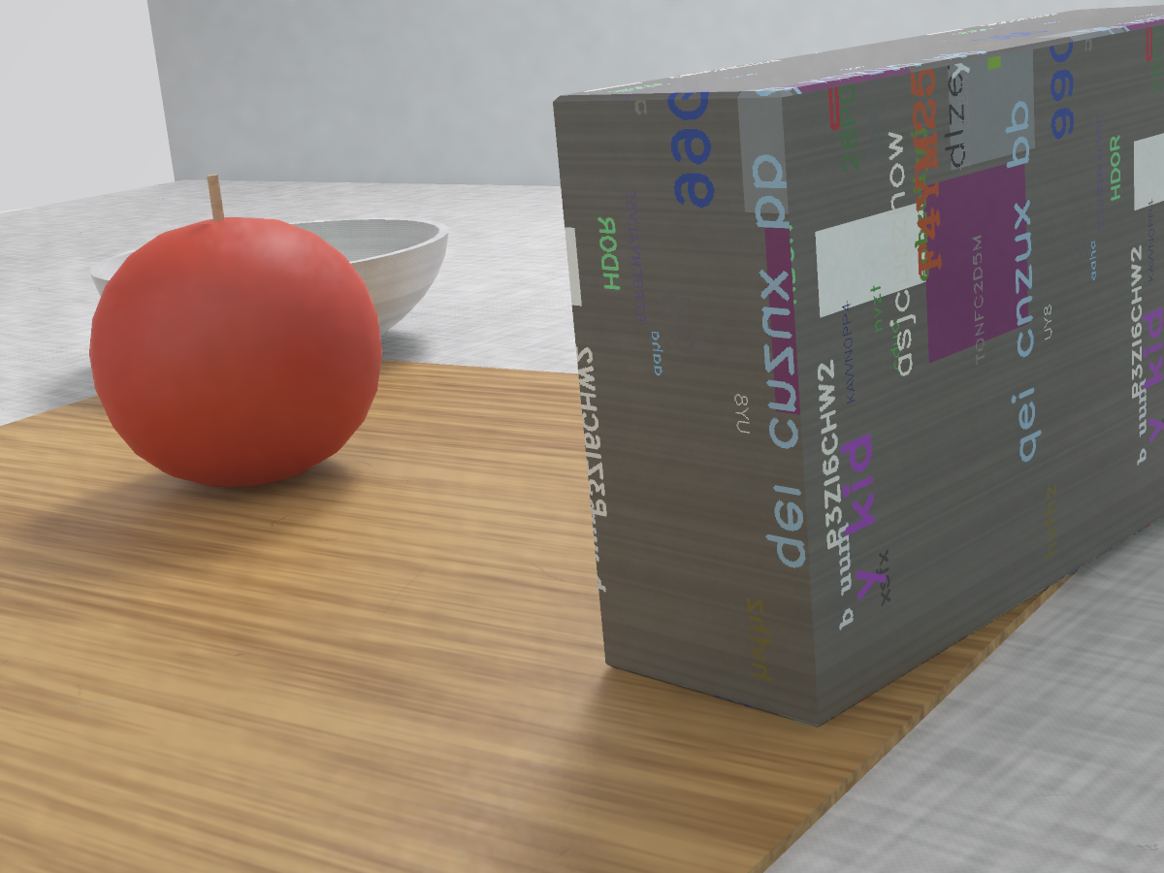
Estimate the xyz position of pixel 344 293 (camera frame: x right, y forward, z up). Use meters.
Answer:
(-0.052, 0.377, 0.031)

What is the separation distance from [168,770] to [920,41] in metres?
0.17

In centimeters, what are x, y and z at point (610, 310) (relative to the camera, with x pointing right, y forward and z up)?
(0.4, 25.1, 1.8)

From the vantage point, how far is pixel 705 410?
24.3cm

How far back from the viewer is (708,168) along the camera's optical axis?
231 mm

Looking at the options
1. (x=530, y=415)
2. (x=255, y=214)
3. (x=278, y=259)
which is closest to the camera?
(x=278, y=259)

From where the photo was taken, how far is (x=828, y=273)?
23.2cm

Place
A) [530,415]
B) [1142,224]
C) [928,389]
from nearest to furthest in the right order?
[928,389]
[1142,224]
[530,415]

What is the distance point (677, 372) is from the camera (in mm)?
245

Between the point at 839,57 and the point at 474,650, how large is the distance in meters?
0.11

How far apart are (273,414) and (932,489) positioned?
16.1 centimetres

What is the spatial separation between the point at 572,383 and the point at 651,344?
21.3 cm

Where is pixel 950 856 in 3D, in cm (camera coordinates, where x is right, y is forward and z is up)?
(4.5, 21.1, -5.2)

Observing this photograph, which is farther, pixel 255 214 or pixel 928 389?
pixel 255 214

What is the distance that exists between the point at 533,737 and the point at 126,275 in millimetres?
172

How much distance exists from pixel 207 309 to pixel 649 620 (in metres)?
0.14

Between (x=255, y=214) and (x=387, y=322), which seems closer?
(x=387, y=322)

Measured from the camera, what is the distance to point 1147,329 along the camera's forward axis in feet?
0.99

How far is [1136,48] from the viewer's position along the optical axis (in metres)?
0.29

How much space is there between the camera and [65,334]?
612 mm

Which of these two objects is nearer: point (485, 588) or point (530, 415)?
point (485, 588)

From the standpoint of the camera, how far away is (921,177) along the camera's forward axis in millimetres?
245

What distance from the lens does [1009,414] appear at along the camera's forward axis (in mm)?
271
